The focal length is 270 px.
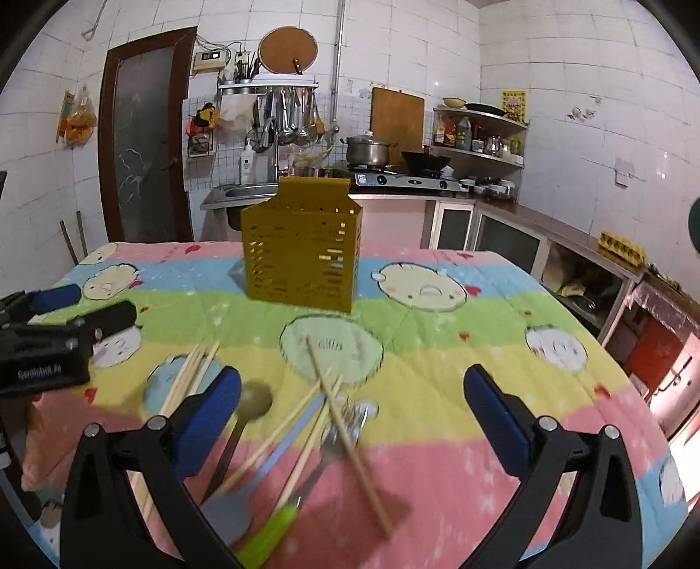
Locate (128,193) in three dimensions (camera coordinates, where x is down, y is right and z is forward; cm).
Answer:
(-59.7, -142.0, 120.1)

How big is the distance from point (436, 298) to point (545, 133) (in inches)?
76.35

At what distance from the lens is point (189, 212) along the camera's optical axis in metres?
1.421

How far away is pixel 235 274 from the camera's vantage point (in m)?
0.416

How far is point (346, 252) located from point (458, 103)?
1.941 metres

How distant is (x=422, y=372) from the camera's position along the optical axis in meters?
0.257

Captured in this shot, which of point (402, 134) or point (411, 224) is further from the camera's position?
point (402, 134)

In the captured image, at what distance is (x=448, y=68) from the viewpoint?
1.531 meters

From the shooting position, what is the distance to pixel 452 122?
5.538 ft

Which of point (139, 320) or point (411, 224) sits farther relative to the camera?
point (411, 224)

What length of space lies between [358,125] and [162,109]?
4.204ft

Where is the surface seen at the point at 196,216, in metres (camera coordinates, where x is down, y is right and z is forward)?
(-0.442, -0.969, 1.454)

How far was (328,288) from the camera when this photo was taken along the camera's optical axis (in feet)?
1.136

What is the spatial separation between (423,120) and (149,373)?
6.932ft

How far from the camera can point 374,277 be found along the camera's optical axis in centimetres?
43.1

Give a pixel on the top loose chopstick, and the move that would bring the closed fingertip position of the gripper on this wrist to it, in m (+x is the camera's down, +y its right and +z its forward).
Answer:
(347,440), offset (0.083, -0.004, 0.059)

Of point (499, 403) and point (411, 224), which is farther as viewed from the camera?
point (411, 224)

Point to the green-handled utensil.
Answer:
(267,536)

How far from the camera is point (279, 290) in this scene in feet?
1.170
